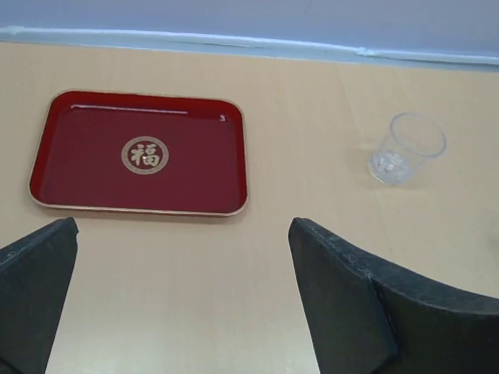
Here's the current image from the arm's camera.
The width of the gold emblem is 5.7 centimeters.
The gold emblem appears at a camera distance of 47.8 centimeters.
